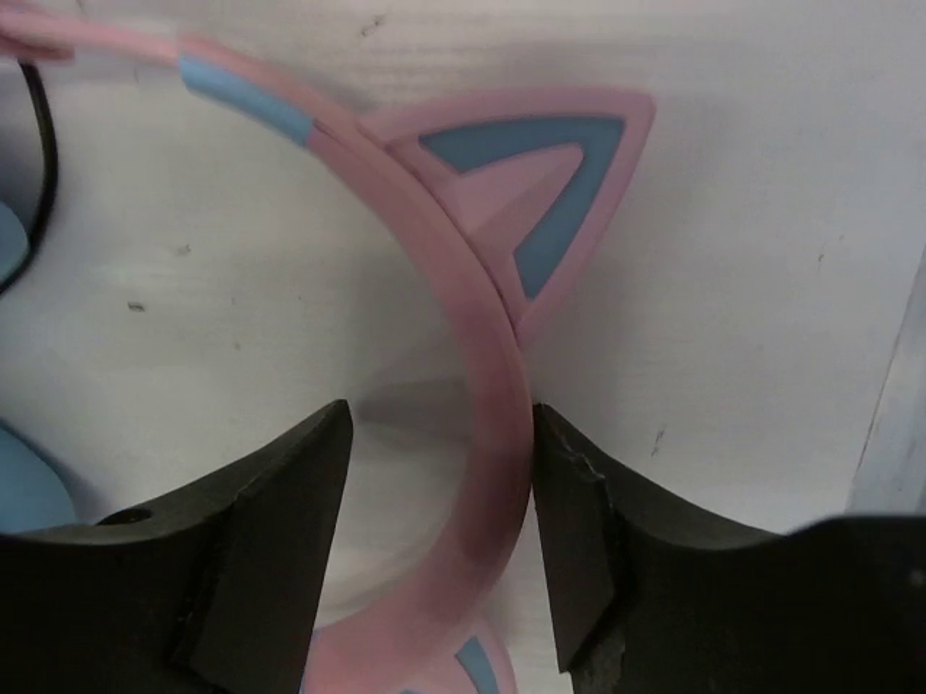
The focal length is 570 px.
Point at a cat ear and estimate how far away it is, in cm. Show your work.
Position in the image: (528, 166)
Opposite edges: (455, 222), (632, 92)
Size in pixels = sqrt((632 - 455)^2 + (222 - 92)^2) = 220 px
Physical size: about 3.9 cm
Depth = focal length * physical size / size in pixels = 570 * 3.9 / 220 = 10.1 cm
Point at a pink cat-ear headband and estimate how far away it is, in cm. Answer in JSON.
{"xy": [497, 188], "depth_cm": 10.6}
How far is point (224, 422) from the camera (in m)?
0.158
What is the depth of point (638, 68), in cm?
11.7
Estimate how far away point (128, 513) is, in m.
0.079
